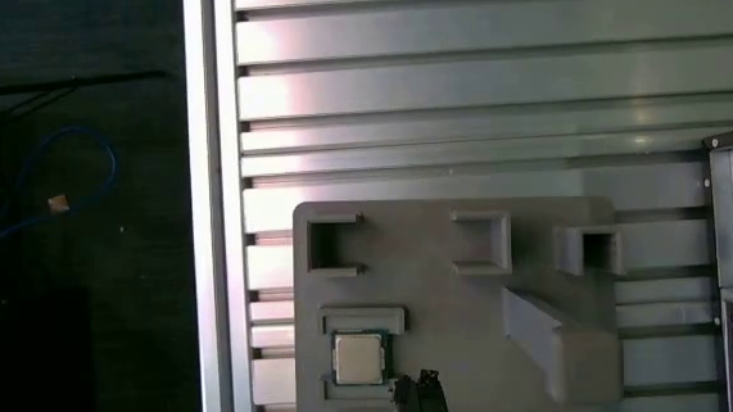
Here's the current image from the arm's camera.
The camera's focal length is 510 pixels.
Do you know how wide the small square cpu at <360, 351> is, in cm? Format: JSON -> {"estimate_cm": 3.6}
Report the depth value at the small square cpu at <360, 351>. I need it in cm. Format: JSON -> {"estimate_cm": 33.3}
